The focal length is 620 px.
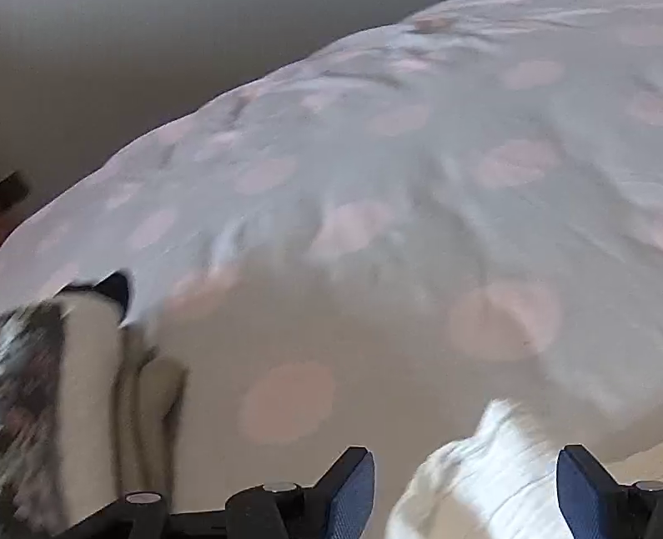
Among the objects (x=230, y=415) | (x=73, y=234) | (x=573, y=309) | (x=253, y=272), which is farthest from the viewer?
(x=73, y=234)

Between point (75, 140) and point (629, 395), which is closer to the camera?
point (629, 395)

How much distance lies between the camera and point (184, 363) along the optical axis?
1.572 ft

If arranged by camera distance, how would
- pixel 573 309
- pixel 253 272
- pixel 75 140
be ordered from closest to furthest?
pixel 573 309
pixel 253 272
pixel 75 140

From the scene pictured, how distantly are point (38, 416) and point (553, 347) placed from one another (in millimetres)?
305

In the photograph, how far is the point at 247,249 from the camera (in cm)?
57.1

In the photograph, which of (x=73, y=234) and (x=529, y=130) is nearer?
(x=529, y=130)

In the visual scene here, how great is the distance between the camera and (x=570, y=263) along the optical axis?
38.9cm

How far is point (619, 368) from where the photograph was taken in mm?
311

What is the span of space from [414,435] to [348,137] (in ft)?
1.33

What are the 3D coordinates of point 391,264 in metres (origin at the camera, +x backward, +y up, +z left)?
(-0.464, 0.004, -0.045)

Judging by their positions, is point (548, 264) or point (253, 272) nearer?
point (548, 264)

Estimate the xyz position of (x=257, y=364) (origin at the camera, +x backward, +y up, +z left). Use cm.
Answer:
(-44.3, -6.7, 5.4)

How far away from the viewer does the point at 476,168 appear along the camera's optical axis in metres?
0.52

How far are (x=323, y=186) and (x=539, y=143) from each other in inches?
8.24

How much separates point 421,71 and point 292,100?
0.19 meters

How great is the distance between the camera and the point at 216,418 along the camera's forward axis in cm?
41.7

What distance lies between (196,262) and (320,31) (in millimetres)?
1240

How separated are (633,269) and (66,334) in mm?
388

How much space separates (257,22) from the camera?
1.63 meters

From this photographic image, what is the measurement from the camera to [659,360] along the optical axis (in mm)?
303

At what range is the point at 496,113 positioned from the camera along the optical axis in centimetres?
58.8

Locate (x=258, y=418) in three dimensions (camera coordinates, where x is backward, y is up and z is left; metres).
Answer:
(-0.400, -0.096, 0.050)
